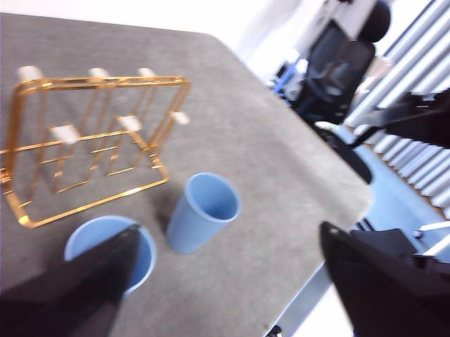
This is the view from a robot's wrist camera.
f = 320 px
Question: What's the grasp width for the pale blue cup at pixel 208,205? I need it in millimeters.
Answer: Around 71 millimeters across.

